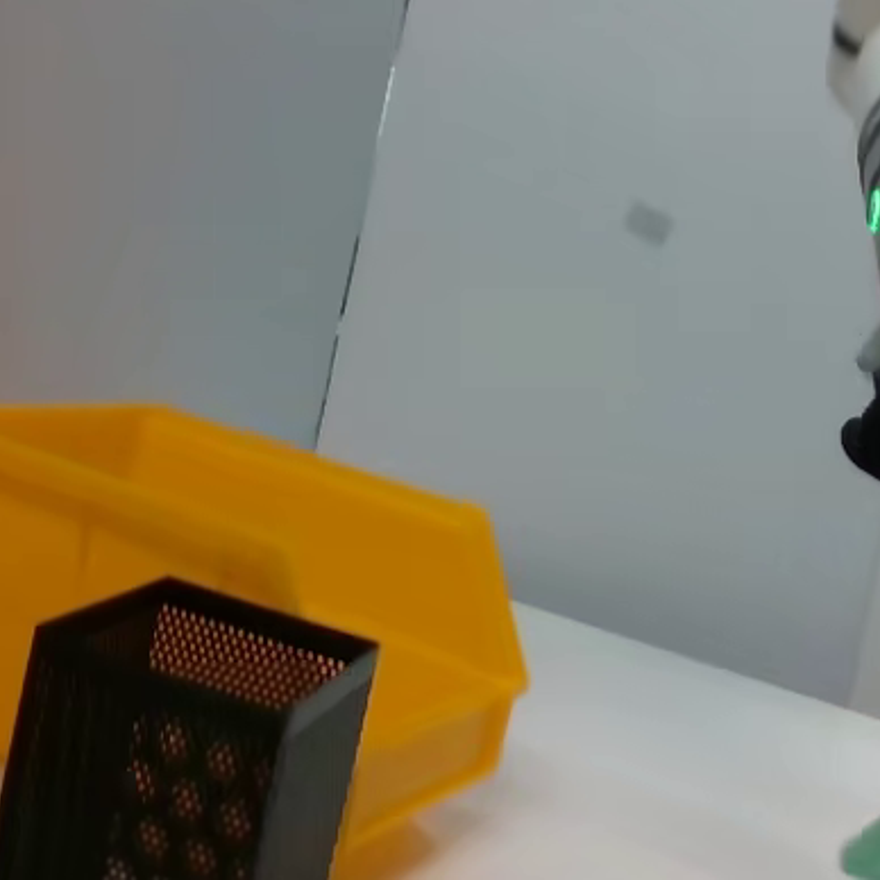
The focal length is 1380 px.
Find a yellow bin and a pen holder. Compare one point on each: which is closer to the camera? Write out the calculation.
Yellow bin: at (237, 540), depth: about 45.0 cm
Pen holder: at (168, 735), depth: about 34.3 cm
Comparison: 34.3 < 45.0
Closer to the camera: pen holder
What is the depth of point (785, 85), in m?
0.937
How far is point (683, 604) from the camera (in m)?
0.964
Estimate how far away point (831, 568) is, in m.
0.952
